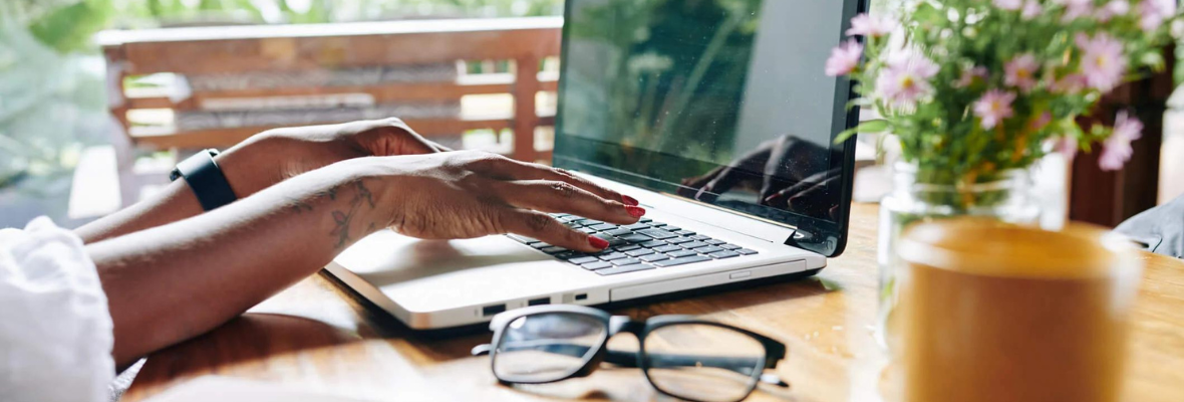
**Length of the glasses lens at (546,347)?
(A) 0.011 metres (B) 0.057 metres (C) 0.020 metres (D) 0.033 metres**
B

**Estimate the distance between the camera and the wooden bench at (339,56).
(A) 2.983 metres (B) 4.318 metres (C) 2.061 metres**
C

